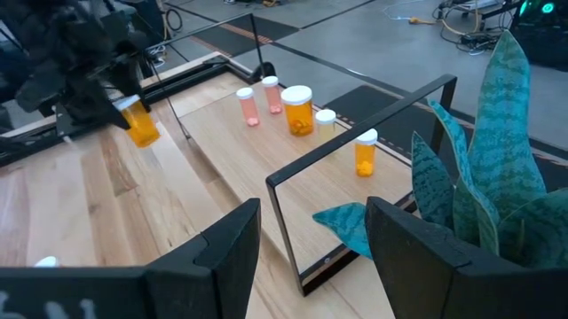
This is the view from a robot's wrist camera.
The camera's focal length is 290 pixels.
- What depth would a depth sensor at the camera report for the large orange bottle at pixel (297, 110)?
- 41.6 cm
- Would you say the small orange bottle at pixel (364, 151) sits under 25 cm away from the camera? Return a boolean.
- False
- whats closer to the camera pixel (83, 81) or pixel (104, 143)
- Pixel (83, 81)
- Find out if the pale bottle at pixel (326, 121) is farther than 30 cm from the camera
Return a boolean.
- True
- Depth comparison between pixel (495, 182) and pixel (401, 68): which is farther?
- Pixel (401, 68)
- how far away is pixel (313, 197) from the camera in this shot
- 35.5 cm
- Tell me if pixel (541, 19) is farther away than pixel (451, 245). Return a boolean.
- True
